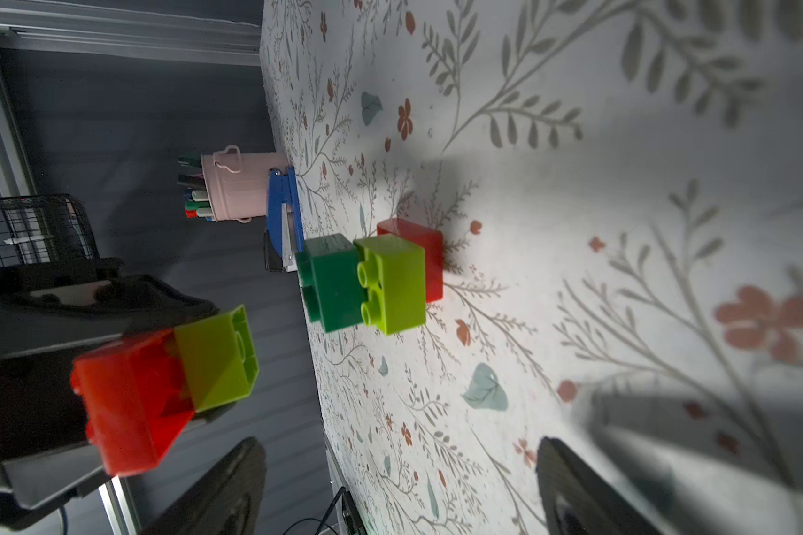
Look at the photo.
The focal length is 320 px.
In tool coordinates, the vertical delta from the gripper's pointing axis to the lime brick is 1.0cm up.
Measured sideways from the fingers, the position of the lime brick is 7.1cm left.
